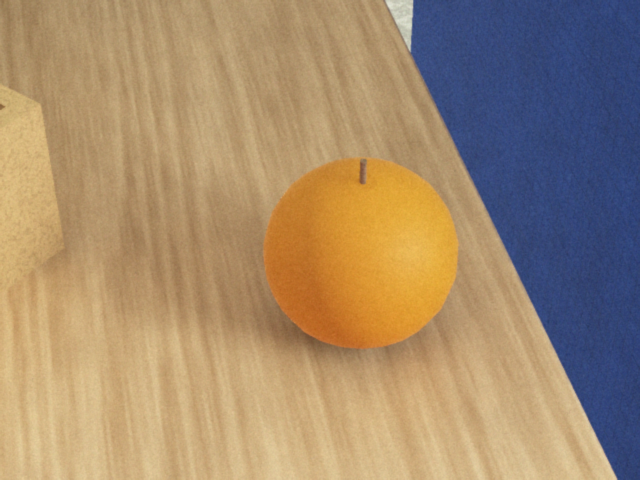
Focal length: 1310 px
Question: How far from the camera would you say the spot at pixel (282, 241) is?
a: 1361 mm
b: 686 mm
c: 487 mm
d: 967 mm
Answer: c

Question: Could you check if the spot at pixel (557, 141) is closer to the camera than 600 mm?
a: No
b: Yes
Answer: a

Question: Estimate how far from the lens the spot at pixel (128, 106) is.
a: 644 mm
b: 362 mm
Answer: a

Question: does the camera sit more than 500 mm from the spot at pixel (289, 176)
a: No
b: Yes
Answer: b

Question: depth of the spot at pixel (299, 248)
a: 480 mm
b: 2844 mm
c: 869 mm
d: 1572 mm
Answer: a

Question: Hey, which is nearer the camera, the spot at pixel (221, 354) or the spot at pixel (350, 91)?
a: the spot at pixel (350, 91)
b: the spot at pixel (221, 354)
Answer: b

